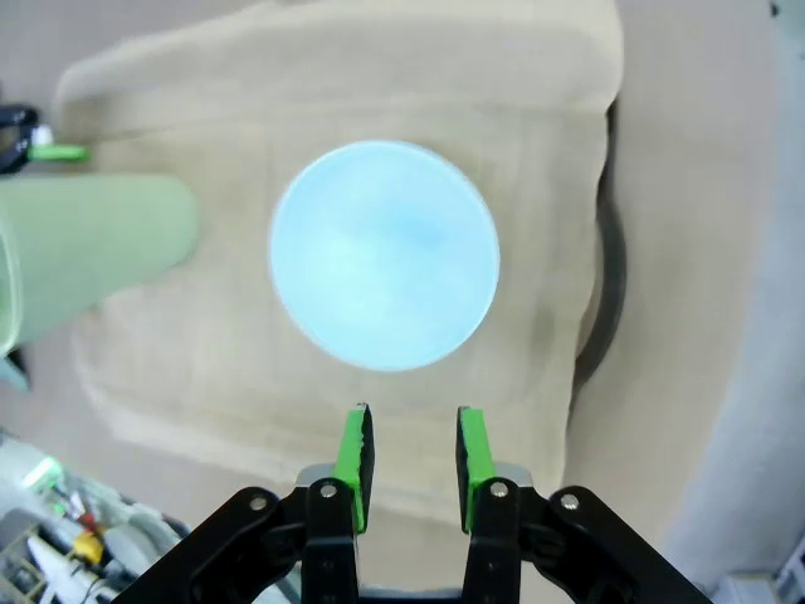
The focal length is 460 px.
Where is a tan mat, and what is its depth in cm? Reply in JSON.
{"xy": [555, 112], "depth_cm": 22.0}
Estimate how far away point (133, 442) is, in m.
0.388
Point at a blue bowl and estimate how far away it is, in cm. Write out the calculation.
Position in the image: (384, 252)
Opposite edges: (269, 256), (499, 256)
Apparent size = 499 - 269 = 230 px
True size ≈ 11.5 cm
Depth = focal length × true size / apparent size = 460 × 11.5 / 230 = 23.0 cm
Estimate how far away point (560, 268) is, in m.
0.248
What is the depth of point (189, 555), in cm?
8.0
